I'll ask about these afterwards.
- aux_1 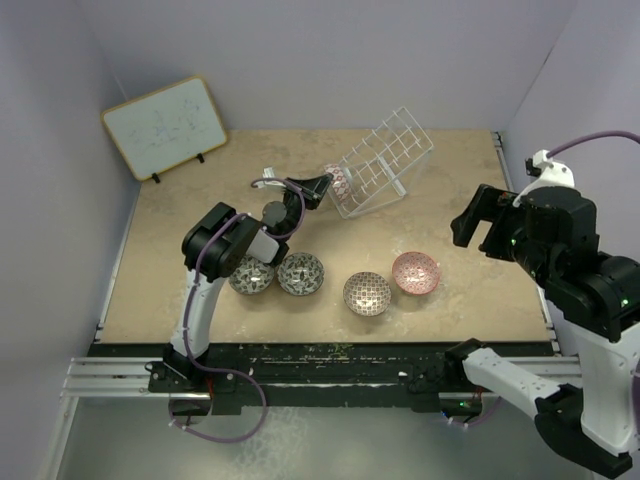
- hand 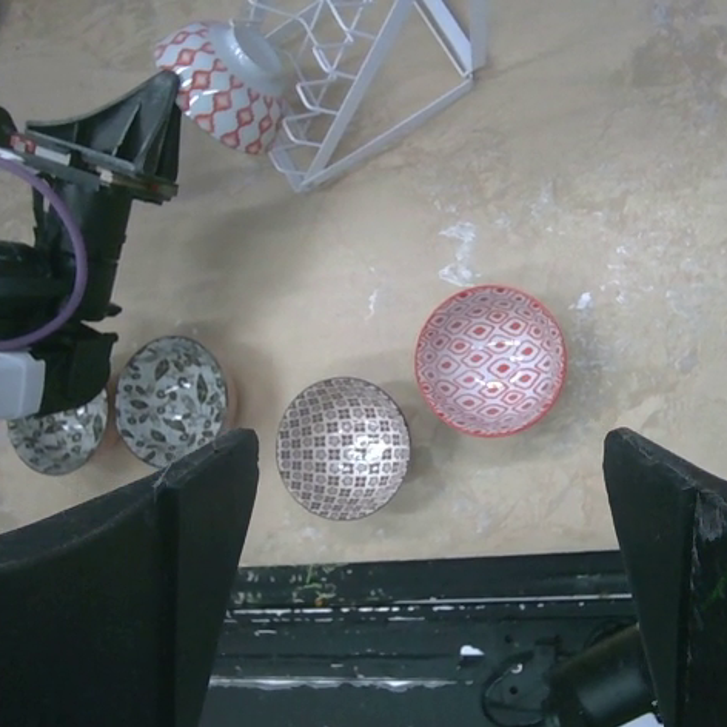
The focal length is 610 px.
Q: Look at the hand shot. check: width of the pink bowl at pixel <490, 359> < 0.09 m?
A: no
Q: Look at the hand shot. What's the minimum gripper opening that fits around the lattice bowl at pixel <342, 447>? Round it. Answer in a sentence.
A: In reality, the lattice bowl at pixel <342, 447> is 0.11 m wide.
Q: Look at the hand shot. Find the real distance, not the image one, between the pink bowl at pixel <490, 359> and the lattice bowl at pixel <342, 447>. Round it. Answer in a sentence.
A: As the crow flies, the pink bowl at pixel <490, 359> to the lattice bowl at pixel <342, 447> is 0.15 m.
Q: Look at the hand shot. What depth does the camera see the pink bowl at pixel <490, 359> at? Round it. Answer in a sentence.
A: Measured from the camera, the pink bowl at pixel <490, 359> is 0.51 m away.
